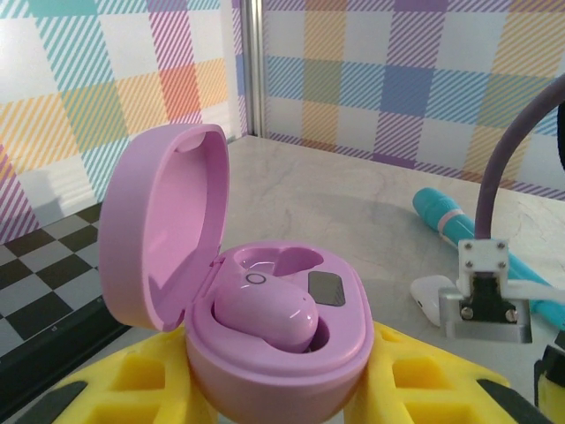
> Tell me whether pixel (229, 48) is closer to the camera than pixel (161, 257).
Nope.
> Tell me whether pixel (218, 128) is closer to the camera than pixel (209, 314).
Nope.
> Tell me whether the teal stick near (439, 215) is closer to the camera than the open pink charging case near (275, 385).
Nope.
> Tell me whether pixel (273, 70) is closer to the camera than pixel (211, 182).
Nope.
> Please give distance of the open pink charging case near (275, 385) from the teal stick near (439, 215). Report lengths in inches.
17.3
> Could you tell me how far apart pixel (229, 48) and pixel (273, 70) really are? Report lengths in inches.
4.4
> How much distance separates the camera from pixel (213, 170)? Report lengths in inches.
4.0
